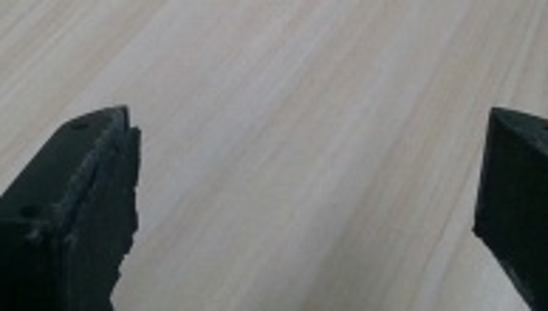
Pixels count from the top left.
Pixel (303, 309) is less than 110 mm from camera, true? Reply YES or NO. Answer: NO
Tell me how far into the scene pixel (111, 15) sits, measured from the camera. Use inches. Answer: about 7.4 in
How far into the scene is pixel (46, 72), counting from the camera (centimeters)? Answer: about 17.5 cm
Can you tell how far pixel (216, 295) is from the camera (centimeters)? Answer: about 14.8 cm
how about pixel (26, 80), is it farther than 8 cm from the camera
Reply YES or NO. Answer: YES
